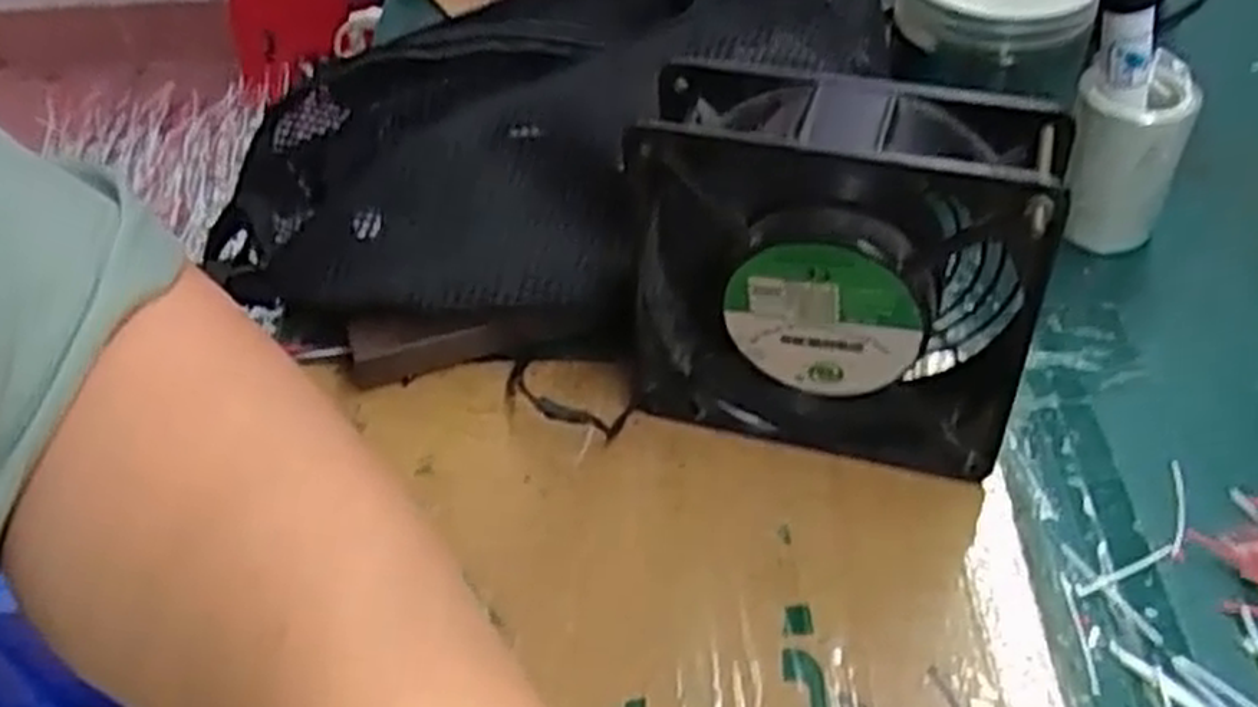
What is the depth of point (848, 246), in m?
0.318
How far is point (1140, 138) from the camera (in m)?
0.407
